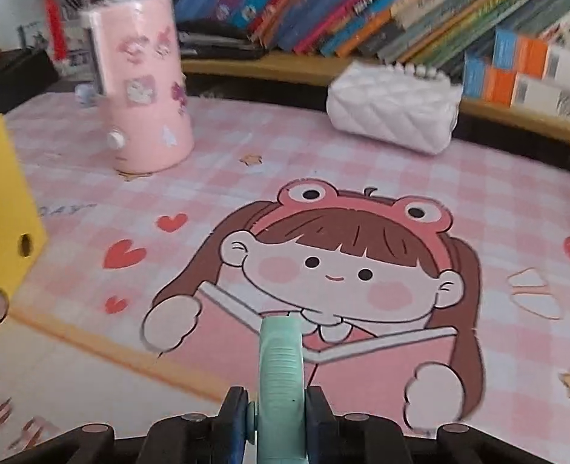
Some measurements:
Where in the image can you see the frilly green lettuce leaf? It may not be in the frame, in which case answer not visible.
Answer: not visible
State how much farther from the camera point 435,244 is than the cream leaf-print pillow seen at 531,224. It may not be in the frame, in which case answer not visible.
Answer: not visible
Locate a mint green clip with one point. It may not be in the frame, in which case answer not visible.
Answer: 281,402
